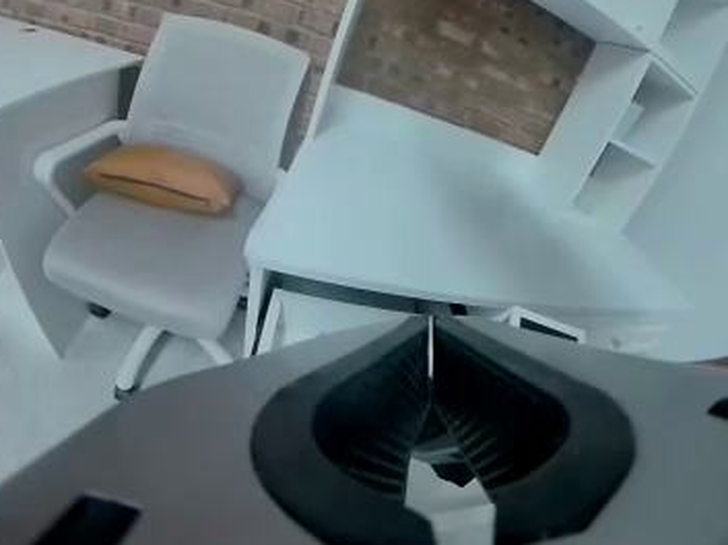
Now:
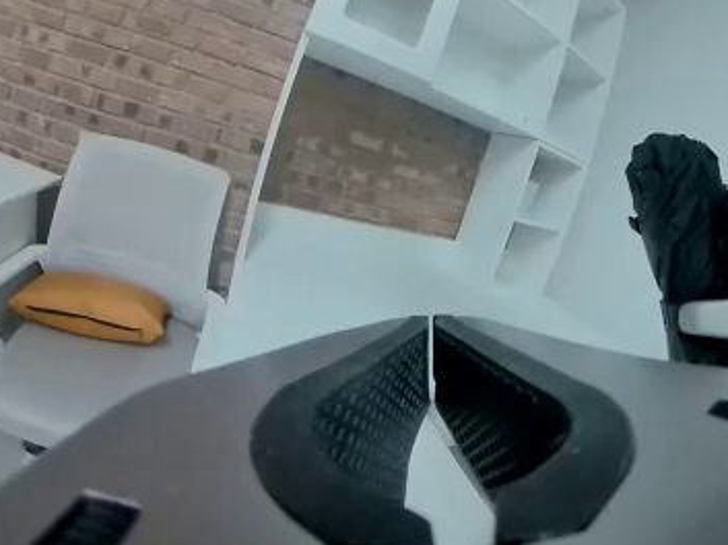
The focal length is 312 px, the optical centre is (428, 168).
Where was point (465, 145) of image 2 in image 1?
[564, 52]
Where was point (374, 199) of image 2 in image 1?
[458, 98]
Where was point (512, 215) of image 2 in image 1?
[607, 136]
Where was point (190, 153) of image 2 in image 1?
[272, 34]
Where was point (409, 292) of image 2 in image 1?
[481, 195]
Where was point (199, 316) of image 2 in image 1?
[266, 193]
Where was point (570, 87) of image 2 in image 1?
[692, 4]
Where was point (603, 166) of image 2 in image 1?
[718, 99]
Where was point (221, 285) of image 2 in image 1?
[290, 166]
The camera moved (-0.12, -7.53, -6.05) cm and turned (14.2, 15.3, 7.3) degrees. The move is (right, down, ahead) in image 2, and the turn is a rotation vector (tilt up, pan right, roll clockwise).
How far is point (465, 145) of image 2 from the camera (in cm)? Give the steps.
Match in image 1: (564, 52)
Lens distortion: too large to triangulate
Depth ≈ 115.2 cm
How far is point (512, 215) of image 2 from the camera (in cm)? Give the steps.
Match in image 1: (607, 136)
Lens distortion: too large to triangulate
Depth ≈ 91.2 cm
